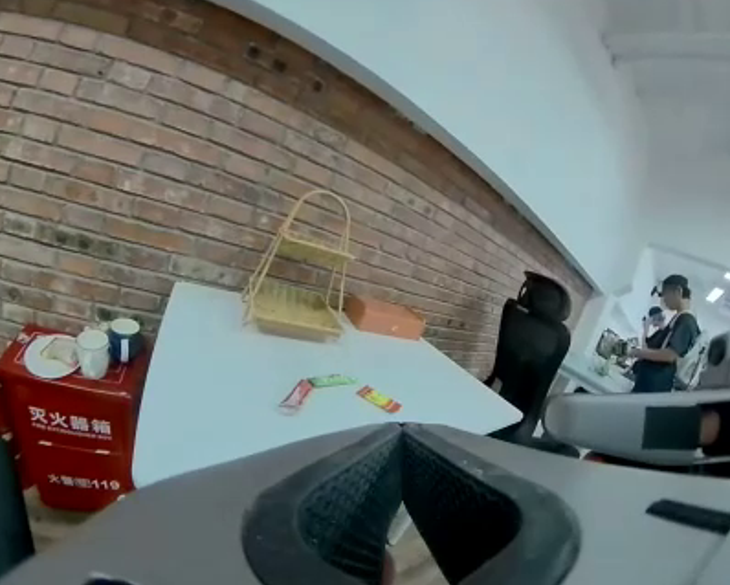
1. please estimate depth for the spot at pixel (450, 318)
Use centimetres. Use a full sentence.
From where the picture was taken, the spot at pixel (450, 318) is about 127.9 centimetres away.
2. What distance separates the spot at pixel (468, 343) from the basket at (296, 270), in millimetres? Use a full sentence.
A string stretched from the spot at pixel (468, 343) to the basket at (296, 270) would measure 1042 millimetres.
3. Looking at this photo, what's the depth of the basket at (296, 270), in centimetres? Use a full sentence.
The range from the camera to the basket at (296, 270) is 84.3 centimetres.
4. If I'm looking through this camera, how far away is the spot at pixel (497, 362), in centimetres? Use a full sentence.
The range from the camera to the spot at pixel (497, 362) is 130.8 centimetres.
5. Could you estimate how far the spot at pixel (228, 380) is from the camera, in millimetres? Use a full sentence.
The camera is separated from the spot at pixel (228, 380) by 408 millimetres.
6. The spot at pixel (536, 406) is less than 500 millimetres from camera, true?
no
